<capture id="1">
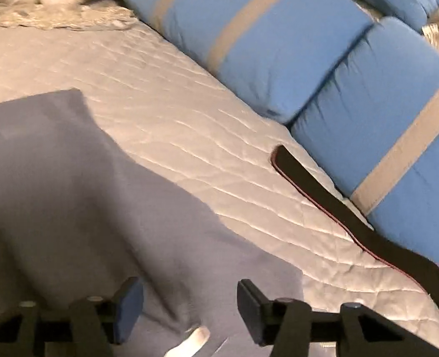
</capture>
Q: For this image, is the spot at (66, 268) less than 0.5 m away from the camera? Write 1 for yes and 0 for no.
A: 1
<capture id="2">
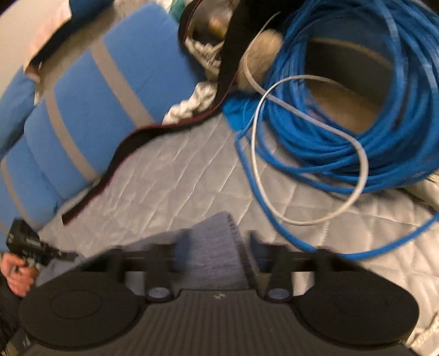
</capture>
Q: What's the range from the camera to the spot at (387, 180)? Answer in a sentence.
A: Its depth is about 0.128 m.
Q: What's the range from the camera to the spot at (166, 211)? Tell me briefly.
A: Roughly 0.277 m.
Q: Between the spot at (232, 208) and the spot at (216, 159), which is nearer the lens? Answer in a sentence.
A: The spot at (232, 208) is in front.
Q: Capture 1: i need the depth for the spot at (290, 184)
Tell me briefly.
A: 0.447 m from the camera.
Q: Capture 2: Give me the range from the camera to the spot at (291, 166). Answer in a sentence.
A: I'd estimate 0.228 m.
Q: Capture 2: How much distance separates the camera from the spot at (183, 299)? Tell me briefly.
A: Looks like 0.054 m.
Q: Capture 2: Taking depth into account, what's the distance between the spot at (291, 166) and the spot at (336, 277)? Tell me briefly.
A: About 0.183 m apart.
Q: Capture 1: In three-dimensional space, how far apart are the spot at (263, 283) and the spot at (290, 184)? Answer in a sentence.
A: I'd say 0.223 m.
